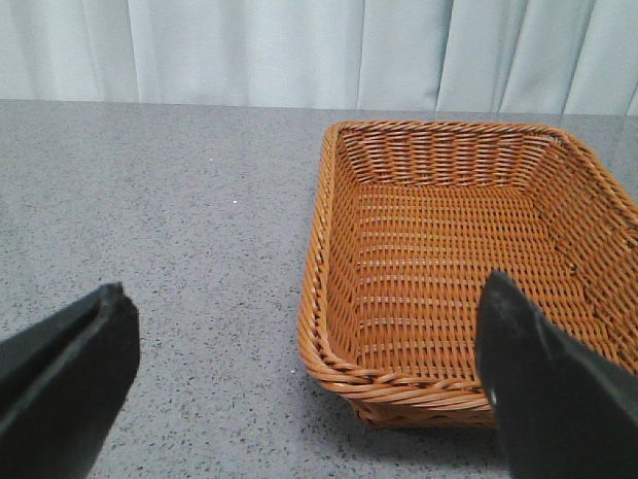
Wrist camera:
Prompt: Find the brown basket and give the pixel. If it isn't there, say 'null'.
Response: (x=331, y=300)

